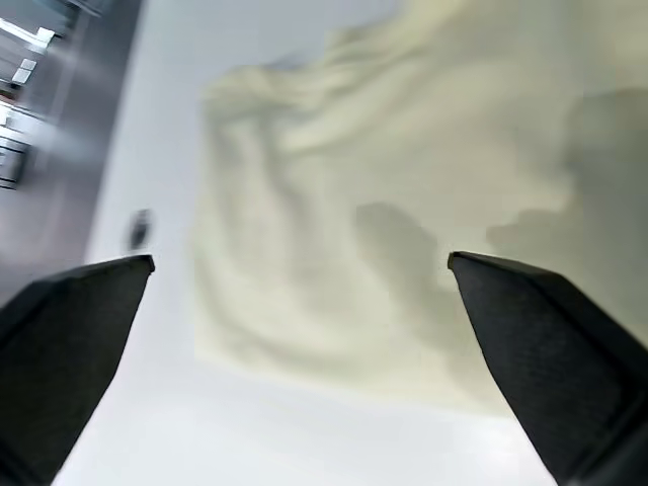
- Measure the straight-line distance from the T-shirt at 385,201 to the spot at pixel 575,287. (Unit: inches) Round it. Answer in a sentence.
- The spot at pixel 575,287 lies at a distance from the T-shirt at 385,201 of about 5 inches.
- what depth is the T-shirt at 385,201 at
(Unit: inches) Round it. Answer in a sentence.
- In this image, the depth of the T-shirt at 385,201 is roughly 7 inches.
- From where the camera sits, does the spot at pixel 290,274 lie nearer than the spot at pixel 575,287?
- no
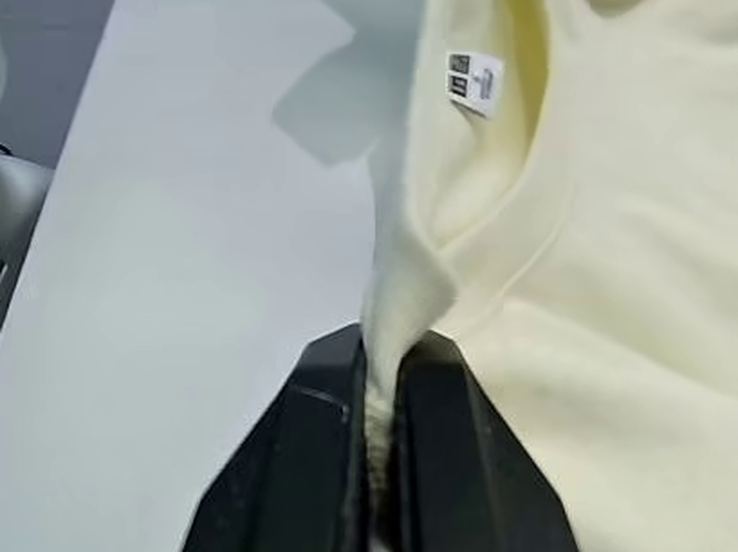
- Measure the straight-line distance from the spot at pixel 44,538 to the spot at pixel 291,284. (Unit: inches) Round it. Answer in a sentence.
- The spot at pixel 291,284 lies at a distance from the spot at pixel 44,538 of about 4 inches.
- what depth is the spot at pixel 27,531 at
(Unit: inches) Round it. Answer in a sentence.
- In this image, the depth of the spot at pixel 27,531 is roughly 6 inches.
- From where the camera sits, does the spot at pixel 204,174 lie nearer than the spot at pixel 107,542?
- no
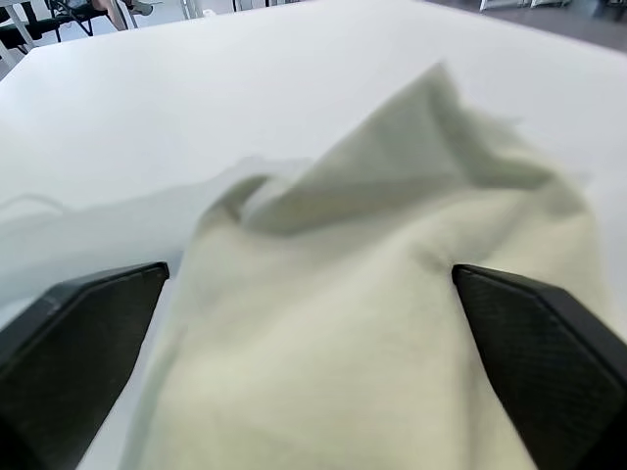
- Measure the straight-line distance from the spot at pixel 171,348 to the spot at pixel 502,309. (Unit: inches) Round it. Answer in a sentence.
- The spot at pixel 502,309 lies at a distance from the spot at pixel 171,348 of about 4 inches.
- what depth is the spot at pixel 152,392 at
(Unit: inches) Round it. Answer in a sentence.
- In this image, the depth of the spot at pixel 152,392 is roughly 4 inches.
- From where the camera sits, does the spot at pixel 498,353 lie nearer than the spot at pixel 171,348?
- yes
